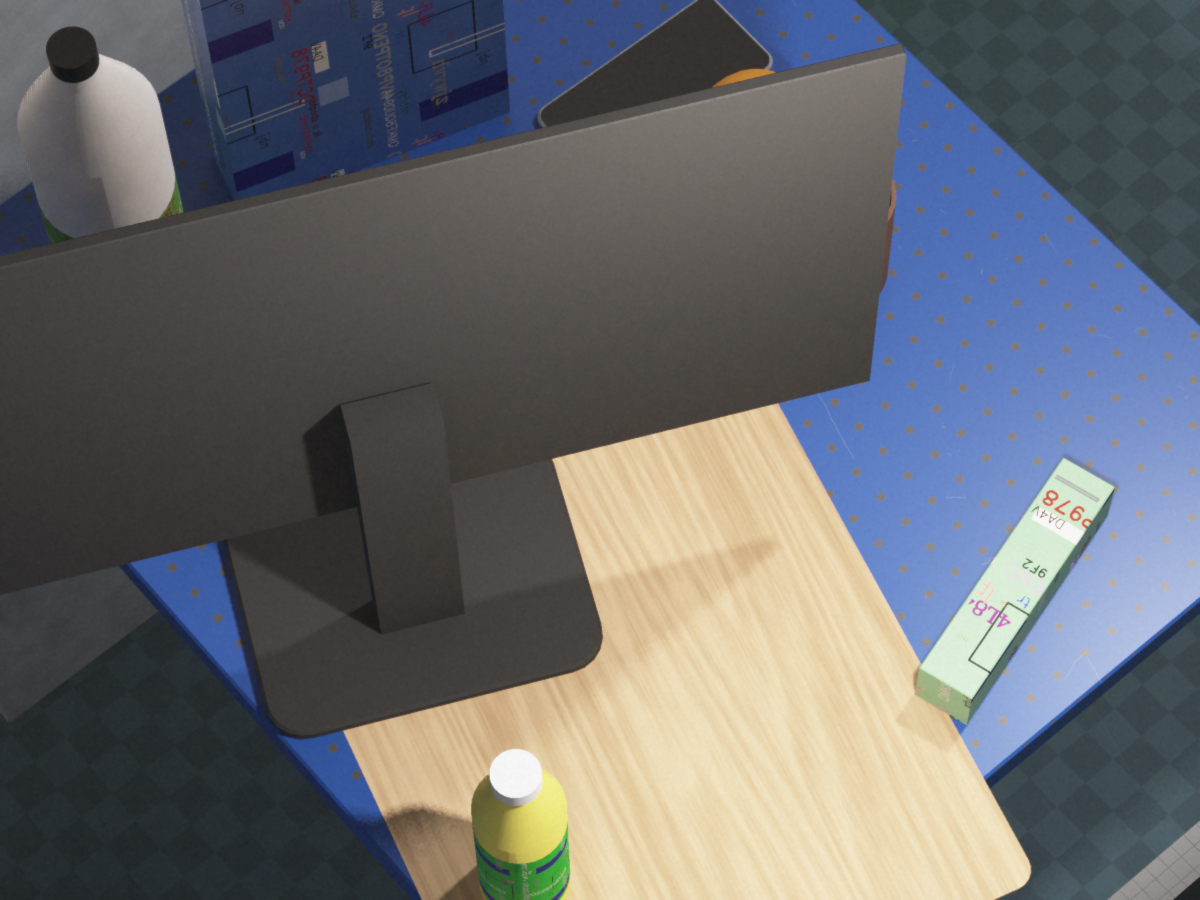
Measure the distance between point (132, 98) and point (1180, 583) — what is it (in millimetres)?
734

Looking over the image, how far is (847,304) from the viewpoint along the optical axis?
2.189 metres

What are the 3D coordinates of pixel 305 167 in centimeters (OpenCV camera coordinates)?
(-19.9, -19.0, 249.5)

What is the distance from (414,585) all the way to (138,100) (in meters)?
0.344

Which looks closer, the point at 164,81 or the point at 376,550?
the point at 376,550

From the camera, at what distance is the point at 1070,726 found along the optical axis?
3280 millimetres

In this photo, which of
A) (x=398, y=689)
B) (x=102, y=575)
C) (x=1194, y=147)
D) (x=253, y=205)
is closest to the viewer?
(x=253, y=205)

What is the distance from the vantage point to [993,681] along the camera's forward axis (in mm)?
2338

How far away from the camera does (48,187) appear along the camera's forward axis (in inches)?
89.76

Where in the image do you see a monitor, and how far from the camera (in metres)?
[437,373], 2.129 metres

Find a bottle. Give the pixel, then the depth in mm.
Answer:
(521, 831), 2158 mm

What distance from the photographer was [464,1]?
240.5 cm

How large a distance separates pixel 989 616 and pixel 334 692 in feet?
1.364

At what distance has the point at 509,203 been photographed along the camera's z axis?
6.507ft

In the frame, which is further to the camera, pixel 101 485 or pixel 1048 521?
pixel 1048 521

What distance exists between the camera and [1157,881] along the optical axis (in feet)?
5.723

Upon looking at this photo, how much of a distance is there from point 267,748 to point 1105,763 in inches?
29.17

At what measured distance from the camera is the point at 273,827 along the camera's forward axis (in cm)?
324.6

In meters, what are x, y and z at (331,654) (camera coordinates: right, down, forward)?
(-0.171, 0.130, 2.352)
